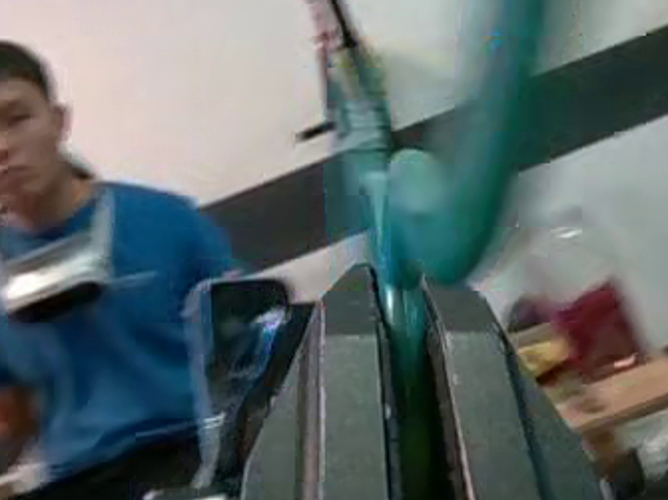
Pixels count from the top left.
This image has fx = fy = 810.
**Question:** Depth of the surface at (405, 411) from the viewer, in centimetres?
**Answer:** ~8.4cm.

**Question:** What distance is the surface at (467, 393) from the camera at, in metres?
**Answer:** ~0.078m.

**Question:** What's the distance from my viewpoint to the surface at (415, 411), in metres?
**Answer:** ~0.084m.

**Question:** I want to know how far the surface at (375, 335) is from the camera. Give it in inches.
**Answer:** ~3.2in.

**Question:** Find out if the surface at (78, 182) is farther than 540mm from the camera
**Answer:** Yes.

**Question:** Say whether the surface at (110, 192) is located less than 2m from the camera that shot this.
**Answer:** Yes.

